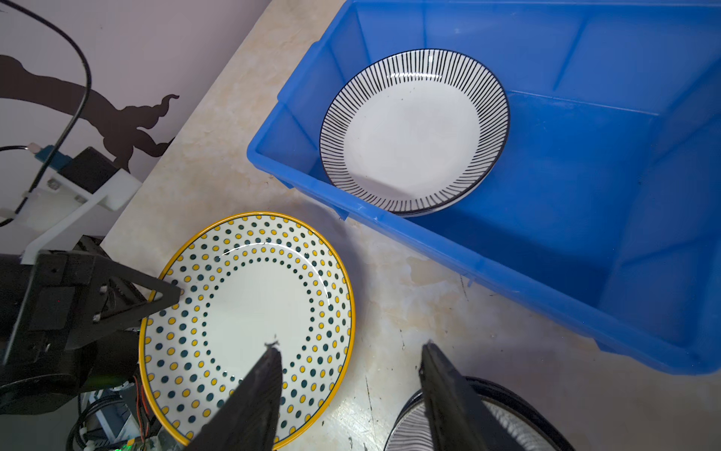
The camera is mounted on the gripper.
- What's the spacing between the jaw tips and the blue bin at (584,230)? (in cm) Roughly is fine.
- 26 centimetres from the fingertips.
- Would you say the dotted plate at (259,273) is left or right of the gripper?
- Looks like left.
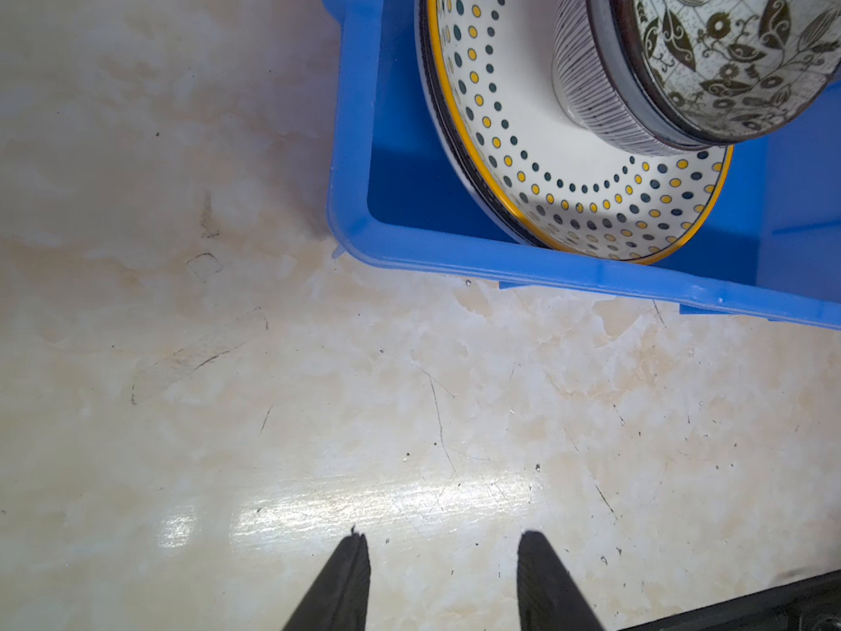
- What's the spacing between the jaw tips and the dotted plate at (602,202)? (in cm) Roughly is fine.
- 22 centimetres from the fingertips.
